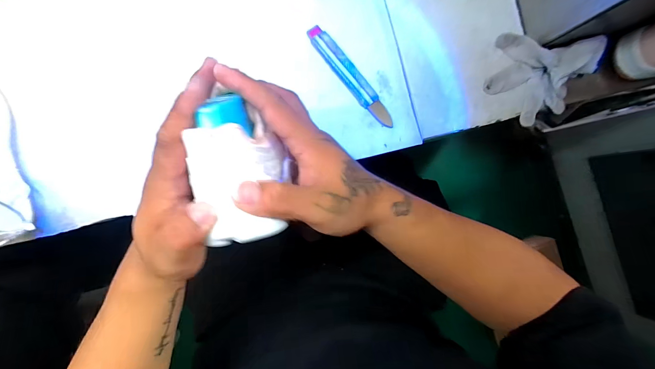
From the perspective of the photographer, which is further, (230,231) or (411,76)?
(411,76)

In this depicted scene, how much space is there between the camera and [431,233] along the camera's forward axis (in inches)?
10.12

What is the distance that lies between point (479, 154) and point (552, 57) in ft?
2.720

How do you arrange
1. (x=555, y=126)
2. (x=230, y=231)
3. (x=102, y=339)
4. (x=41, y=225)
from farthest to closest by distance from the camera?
(x=555, y=126) > (x=41, y=225) > (x=102, y=339) > (x=230, y=231)

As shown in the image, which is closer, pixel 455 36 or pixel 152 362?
pixel 152 362

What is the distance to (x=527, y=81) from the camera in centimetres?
44.3

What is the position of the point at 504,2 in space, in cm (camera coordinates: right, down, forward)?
(26.0, -26.7, 44.4)

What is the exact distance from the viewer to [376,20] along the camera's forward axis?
41.4 centimetres

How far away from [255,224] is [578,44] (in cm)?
51.6

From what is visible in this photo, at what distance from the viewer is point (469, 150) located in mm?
1226

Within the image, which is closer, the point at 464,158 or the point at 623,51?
the point at 623,51

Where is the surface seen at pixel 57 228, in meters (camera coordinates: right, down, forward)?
(-0.332, 0.054, 0.355)

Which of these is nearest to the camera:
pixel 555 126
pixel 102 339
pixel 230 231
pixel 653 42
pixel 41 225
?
pixel 230 231

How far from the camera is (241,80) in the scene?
0.719 ft

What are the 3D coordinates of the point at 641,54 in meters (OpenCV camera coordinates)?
(0.442, -0.183, 0.430)

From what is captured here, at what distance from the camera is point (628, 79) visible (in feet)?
1.547

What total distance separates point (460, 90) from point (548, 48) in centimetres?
13.6

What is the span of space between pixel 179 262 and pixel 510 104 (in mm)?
471

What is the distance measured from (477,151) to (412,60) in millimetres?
933

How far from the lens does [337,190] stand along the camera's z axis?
0.216 meters

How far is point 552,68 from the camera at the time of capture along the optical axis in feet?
1.427

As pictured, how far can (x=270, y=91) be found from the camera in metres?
0.225

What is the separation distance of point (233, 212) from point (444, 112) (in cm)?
33.8
